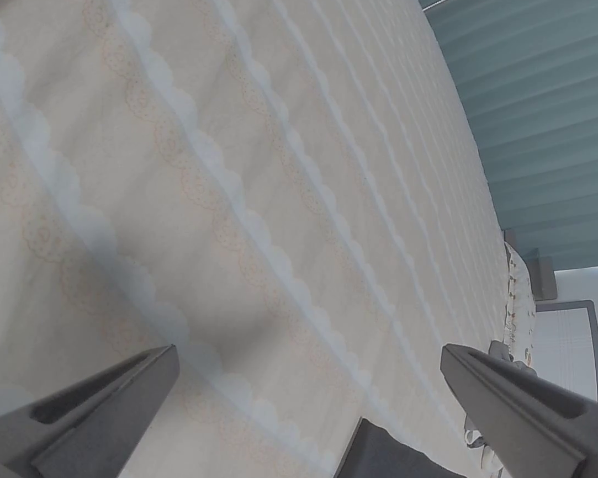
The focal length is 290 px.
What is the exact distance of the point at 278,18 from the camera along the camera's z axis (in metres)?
0.21

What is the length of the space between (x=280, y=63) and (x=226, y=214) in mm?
139

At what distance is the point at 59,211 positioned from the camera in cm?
10.2

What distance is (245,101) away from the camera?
0.590 feet

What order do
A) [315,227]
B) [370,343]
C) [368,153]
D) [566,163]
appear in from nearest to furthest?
[315,227], [370,343], [368,153], [566,163]

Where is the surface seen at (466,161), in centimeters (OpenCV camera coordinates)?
(50.4, -22.6, 76.0)

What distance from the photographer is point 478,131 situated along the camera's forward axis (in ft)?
4.16

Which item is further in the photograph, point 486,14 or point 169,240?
point 486,14

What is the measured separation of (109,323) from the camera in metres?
0.11

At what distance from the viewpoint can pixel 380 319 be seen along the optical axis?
0.901ft

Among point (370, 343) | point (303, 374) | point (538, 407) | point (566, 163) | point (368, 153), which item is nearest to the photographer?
point (538, 407)

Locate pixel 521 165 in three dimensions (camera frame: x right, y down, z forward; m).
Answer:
(1.180, -0.366, 1.240)

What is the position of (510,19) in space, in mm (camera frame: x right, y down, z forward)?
(953, -968, 865)

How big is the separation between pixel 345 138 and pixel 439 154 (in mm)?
358

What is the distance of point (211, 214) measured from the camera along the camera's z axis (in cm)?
15.7

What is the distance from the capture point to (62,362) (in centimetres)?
9.6

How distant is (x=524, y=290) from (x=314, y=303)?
1326 millimetres

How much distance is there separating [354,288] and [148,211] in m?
0.18

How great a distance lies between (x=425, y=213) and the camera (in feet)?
1.33

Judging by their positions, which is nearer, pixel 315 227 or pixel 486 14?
pixel 315 227

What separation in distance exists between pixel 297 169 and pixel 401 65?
392 mm

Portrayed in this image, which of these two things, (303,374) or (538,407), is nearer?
(538,407)

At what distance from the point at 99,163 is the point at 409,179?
359 millimetres
